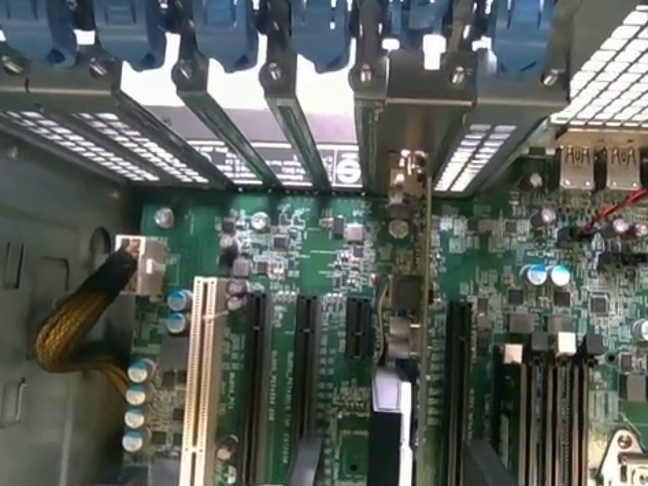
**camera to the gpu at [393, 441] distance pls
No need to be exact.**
6in

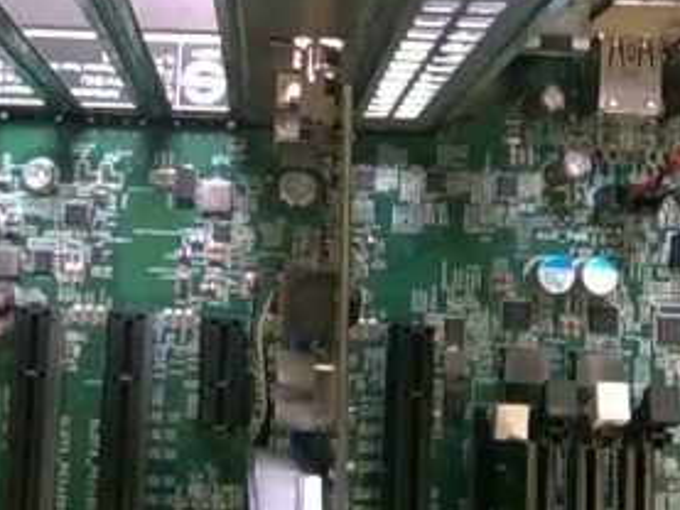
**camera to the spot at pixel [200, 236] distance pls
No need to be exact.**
8in

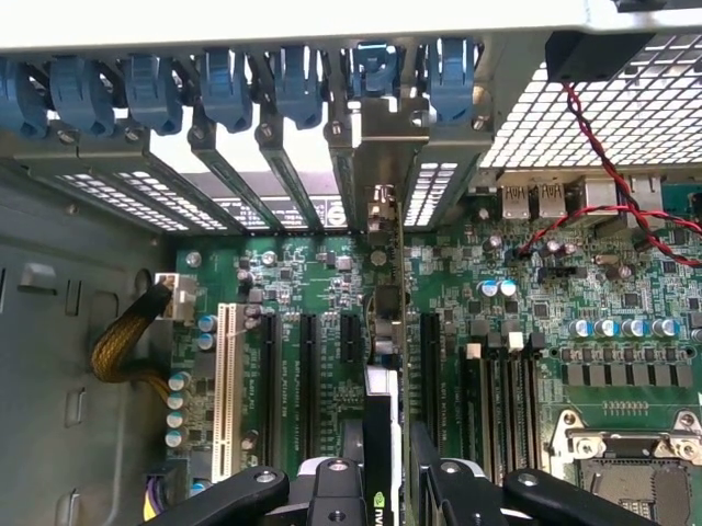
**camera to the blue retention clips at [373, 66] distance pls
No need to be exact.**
5in

